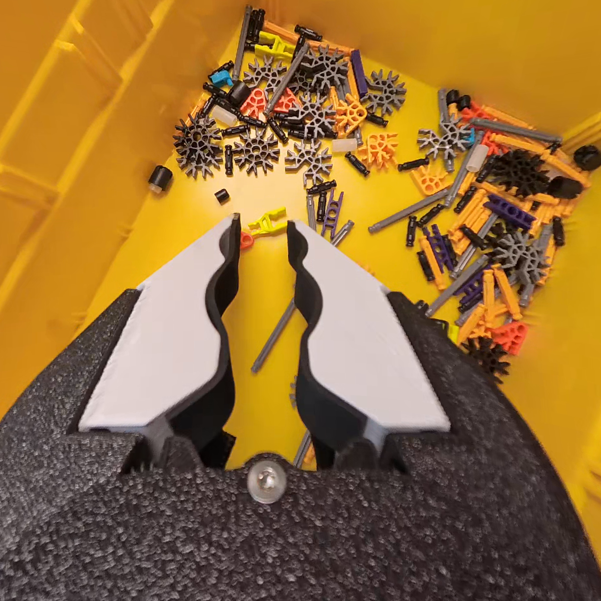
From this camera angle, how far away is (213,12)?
135 mm

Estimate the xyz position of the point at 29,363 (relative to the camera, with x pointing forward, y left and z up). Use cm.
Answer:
(14.0, 11.6, -2.6)

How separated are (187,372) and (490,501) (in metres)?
0.056

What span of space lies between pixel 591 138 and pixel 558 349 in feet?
0.310

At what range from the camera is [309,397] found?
75mm

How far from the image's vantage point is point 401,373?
0.256 ft

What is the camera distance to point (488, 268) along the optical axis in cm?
16.7

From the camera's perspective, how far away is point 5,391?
0.445 feet

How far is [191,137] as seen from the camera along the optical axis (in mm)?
152

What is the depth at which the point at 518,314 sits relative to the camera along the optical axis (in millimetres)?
166

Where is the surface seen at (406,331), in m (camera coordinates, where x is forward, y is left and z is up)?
(0.088, -0.024, -0.006)

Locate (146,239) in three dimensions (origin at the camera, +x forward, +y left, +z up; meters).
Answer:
(0.160, 0.076, 0.030)

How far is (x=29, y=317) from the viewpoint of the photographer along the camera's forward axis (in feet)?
0.417

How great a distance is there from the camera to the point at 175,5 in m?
0.114
